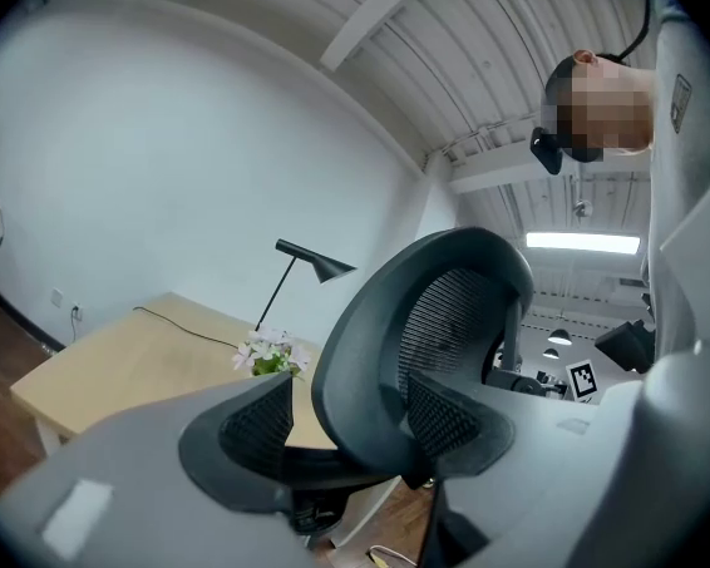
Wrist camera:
Prompt: What's the z-distance of the surface at <267, 199> from the camera in meters?
Response: 1.03m

Prompt: In three-dimensional space, how far apart are the surface at <504, 212> and the surface at <353, 218> in meters?
Response: 2.15m

Prompt: What depth does the camera see the surface at <498, 156> at in meters?
Response: 1.30m

Prompt: Looking at this photo, what's the depth of the surface at <249, 164> in meters?
Response: 0.92m

Prompt: How much extra depth does the surface at <504, 212> have over the surface at <305, 138> in meters?
Response: 0.97m

Prompt: Compute the depth of the surface at <353, 218> in camera coordinates. Report lengths in meters.
Response: 1.39m

Prompt: Is the surface at <434, 151> less than 4m from the camera?
Response: yes

